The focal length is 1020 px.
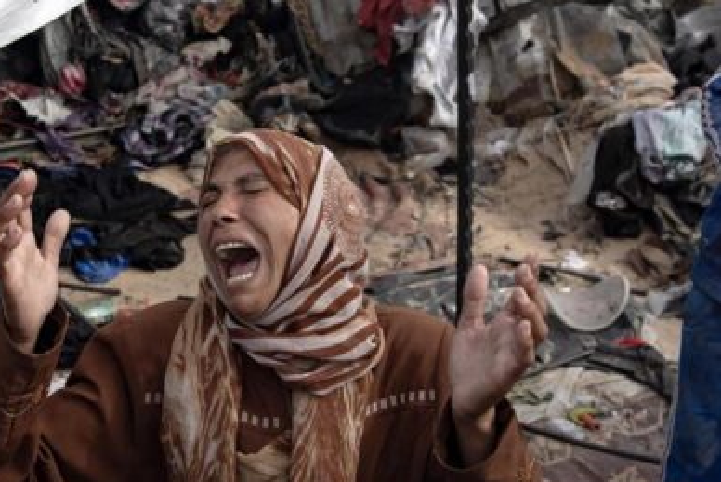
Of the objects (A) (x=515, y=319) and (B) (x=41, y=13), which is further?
(B) (x=41, y=13)

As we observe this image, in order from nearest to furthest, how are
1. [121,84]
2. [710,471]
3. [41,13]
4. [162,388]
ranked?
[162,388], [710,471], [41,13], [121,84]

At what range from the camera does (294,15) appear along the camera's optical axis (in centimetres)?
837

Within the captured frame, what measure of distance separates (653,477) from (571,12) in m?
4.41

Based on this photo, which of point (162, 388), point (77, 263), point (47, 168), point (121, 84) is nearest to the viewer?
point (162, 388)

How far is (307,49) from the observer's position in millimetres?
8362

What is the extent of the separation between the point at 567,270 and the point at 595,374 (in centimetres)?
115

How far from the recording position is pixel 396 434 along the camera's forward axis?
75.5 inches

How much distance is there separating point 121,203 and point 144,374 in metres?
4.32

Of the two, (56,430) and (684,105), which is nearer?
(56,430)

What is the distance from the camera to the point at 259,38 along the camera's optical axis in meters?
8.50

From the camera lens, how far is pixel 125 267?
18.6ft

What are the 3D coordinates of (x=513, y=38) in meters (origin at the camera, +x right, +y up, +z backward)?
(1.09, 1.45, -7.28)

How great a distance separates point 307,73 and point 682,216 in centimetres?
349

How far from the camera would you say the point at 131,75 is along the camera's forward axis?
25.9 ft

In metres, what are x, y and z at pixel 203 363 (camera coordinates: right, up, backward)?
(-0.28, -0.22, -1.85)

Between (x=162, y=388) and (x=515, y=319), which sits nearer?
(x=515, y=319)

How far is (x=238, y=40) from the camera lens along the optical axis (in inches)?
341

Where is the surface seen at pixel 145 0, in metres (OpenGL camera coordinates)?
(-1.81, 2.02, -8.47)

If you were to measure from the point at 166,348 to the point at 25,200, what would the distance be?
49 centimetres

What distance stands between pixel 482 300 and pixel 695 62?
627 cm

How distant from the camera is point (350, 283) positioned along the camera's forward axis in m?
1.87

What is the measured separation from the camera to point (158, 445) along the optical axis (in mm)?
1936
